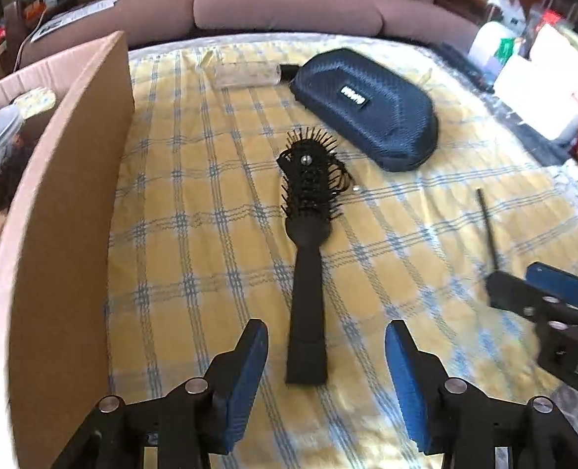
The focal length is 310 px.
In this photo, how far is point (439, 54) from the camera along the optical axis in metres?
0.501

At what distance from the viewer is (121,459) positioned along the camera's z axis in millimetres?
49

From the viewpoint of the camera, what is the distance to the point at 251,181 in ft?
0.732

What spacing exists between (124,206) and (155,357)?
11.0cm

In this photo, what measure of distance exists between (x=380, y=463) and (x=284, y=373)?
0.234 ft

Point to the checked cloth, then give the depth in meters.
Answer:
(427, 239), 0.209 meters

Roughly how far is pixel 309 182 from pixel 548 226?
26.2 cm

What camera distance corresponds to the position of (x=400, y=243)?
204mm

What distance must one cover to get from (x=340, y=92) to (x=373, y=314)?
0.637 feet

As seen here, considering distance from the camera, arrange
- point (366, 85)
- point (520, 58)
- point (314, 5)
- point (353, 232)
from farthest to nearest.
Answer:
point (314, 5) > point (520, 58) > point (366, 85) > point (353, 232)

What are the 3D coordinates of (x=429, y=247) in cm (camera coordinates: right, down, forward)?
(10.2, 0.9, 20.5)

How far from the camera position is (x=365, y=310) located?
173 millimetres

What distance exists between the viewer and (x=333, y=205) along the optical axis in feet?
0.719

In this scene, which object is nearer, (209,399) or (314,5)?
(209,399)

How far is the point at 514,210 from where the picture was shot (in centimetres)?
24.2

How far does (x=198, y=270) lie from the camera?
0.574 ft

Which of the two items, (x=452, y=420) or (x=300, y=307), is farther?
(x=300, y=307)

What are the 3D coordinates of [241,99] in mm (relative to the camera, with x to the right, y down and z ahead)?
(-52, -139, 291)
